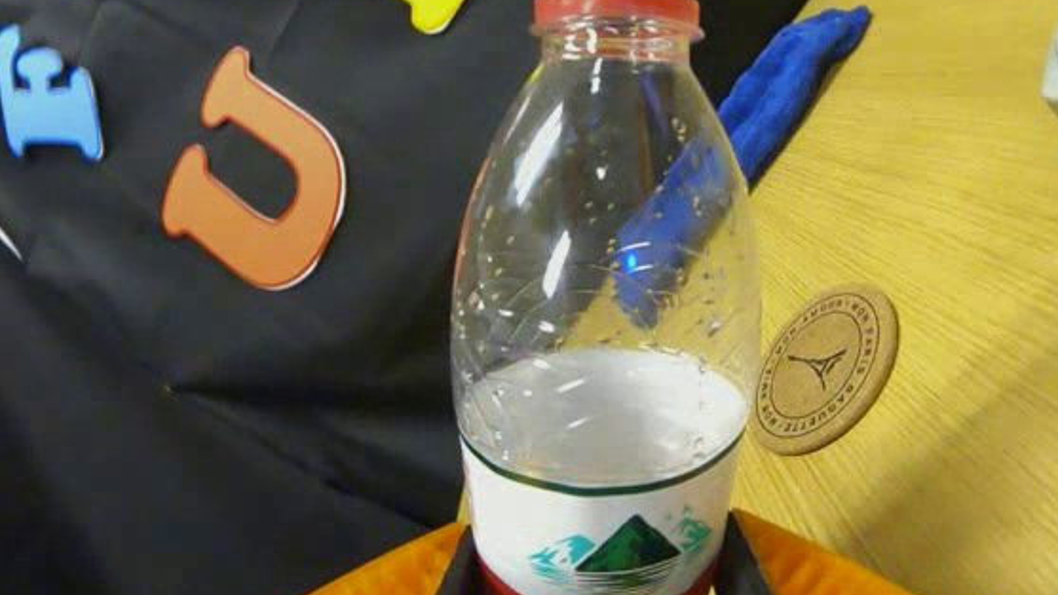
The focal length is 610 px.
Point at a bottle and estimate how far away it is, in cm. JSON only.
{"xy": [603, 337], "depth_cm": 9.1}
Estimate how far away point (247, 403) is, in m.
0.674
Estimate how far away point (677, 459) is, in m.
0.095
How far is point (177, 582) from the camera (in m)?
0.507
